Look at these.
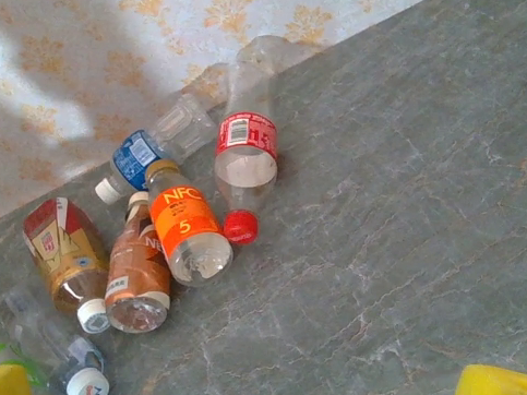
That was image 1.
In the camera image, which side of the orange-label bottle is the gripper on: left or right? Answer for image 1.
Right
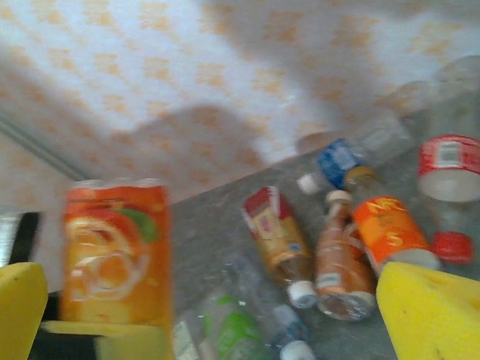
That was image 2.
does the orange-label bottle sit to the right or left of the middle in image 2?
Right
